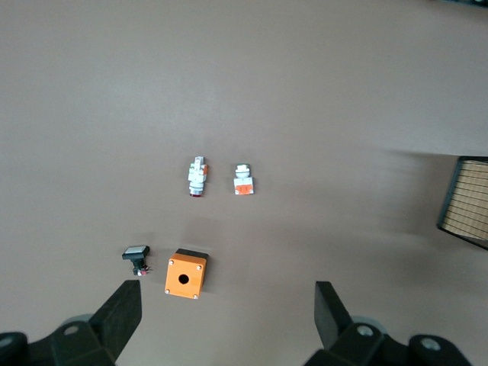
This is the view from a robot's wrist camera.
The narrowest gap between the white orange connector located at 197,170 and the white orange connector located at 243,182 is 6 centimetres.
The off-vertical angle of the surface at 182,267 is 88 deg.
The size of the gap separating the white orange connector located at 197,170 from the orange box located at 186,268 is 12 centimetres.
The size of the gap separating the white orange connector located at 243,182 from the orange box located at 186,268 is 16 centimetres.
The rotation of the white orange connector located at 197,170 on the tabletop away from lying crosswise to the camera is 89 deg.
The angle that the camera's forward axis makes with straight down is 8 deg.
